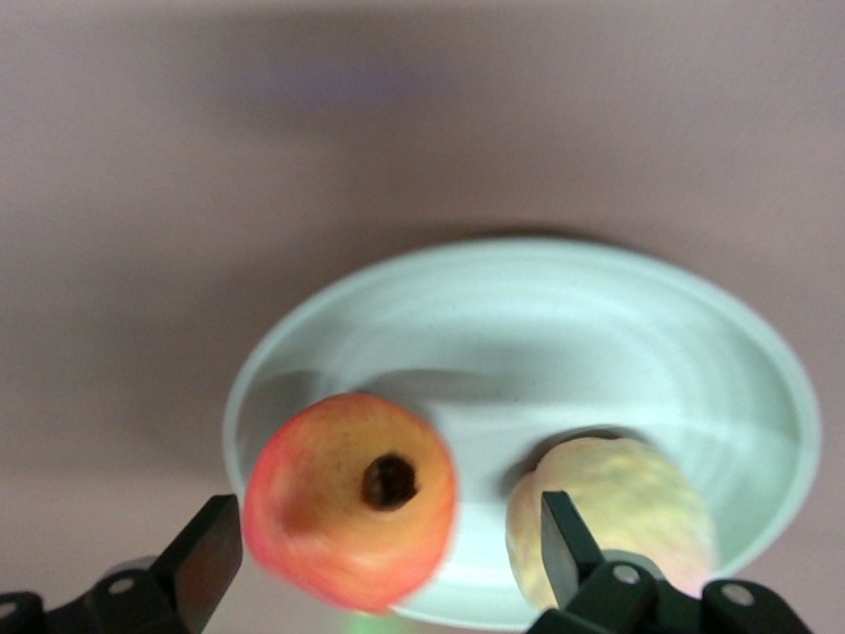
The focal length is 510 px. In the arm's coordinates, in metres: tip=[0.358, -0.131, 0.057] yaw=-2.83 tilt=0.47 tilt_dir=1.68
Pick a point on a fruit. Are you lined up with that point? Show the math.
Fruit: at (350, 502)
Going straight down, the gripper lands at: (392, 504)
Error right in the image ≈ -0.013 m
Error up in the image ≈ 0.003 m
Image right, in the arm's axes = (cos(yaw), sin(yaw)) = (cos(-2.83), sin(-2.83)) = (-0.952, -0.307)
Image up, in the arm's axes = (-sin(yaw), cos(yaw)) = (0.307, -0.952)
Move = error right * image right + error up * image up = -0.013 * (-0.952, -0.307) + 0.003 * (0.307, -0.952) = (0.013, 0.001) m
Target = tip + move = (0.358, -0.131) + (0.013, 0.001) = (0.371, -0.130) m
Distance to move = sqrt(0.013^2 + 0.001^2) = 0.013 m
Lined up (within 0.02 m)? 0.013 < 0.02, so yes
